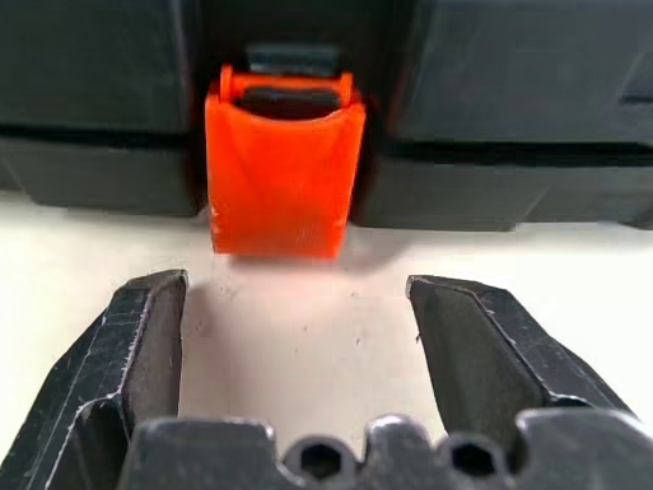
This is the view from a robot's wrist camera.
grip width for the orange latch:
2.6 cm
